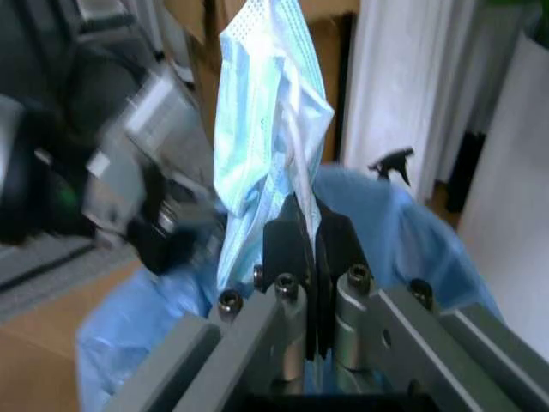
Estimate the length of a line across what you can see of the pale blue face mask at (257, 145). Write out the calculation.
True size ≈ 5.0 cm
Edges: (214, 143), (321, 148)
Size in pixels = √((321 - 214)² + (148 - 143)²) = 107 px
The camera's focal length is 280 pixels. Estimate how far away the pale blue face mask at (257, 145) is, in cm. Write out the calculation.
Depth = focal length · true size / size in pixels = 280 · 5.0 / 107 = 13.1 cm
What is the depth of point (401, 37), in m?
0.589
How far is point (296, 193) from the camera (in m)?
0.124
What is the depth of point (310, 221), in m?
0.117
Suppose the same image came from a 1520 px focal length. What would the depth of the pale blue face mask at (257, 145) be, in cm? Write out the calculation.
Depth = focal length · true size / size in pixels = 1520 · 5.0 / 107 = 71.0 cm
